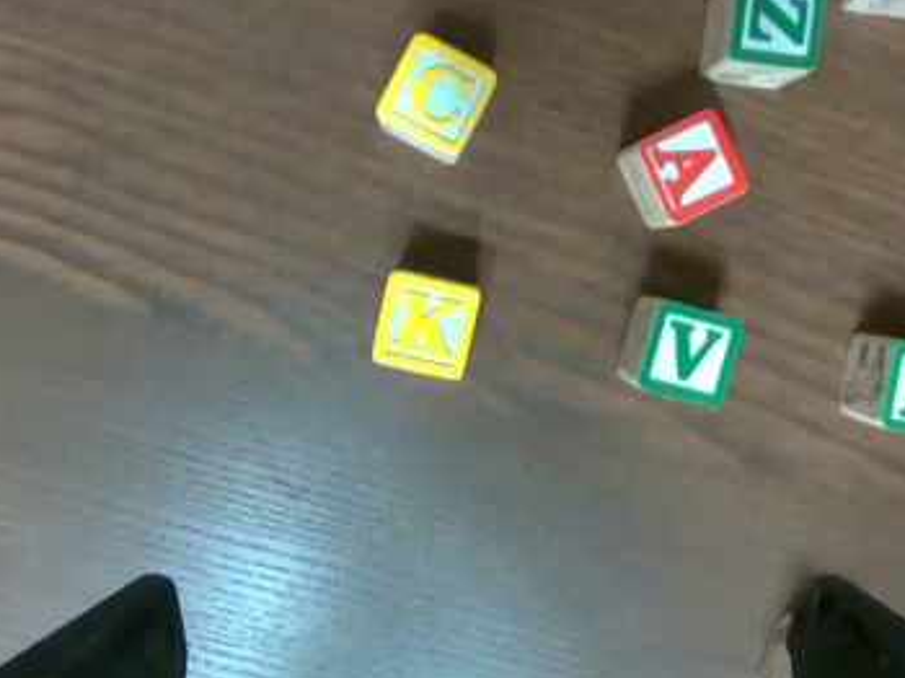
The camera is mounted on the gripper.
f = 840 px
Question: Which would survive longer if the image were gradually cropped from the left: the yellow cube seen at 438,94 or the small wooden cube seen at 766,14?
(a) the small wooden cube
(b) the yellow cube
Answer: a

Question: With pixel columns counted from the left edge, is the centre column minus the small wooden cube seen at 766,14's column positive or negative?
(a) negative
(b) positive
Answer: a

Question: If a tool must reach the yellow cube seen at 438,94 from the side facing the red-lettered cube seen at 678,164, is that left or right, from the camera's view?
(a) right
(b) left
Answer: a

